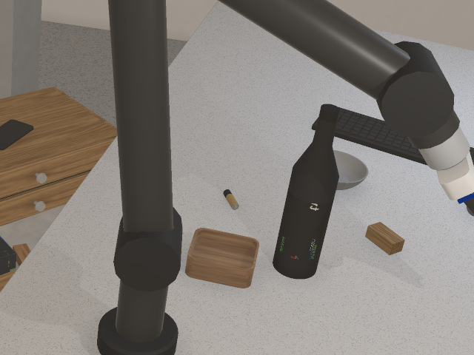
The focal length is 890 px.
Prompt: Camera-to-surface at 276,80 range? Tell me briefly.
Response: 2.19m.

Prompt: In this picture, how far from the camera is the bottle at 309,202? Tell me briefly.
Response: I'd estimate 1.41m.

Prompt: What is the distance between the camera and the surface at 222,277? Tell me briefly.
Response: Roughly 1.44m from the viewpoint.

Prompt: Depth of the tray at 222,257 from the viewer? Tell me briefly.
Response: About 1.50m from the camera.

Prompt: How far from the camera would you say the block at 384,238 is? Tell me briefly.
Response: The block at 384,238 sits about 1.59m away.

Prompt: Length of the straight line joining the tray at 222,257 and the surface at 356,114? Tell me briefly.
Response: ~0.69m

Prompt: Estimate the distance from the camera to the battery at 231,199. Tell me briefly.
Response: It's 1.65m away.

